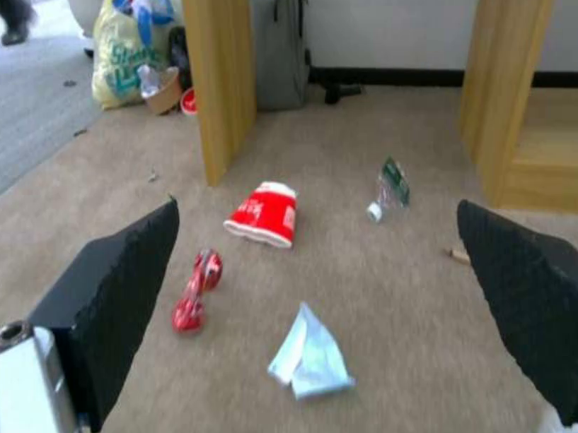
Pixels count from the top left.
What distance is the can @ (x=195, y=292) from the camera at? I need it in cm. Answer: 57.4
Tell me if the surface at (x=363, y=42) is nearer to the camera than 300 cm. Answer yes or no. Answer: Yes.
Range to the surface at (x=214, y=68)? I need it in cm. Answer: 80.9
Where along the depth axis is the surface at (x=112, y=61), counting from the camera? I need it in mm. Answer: 1205
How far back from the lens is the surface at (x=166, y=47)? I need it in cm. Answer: 126.7
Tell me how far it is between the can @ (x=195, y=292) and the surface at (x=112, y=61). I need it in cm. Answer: 94.3
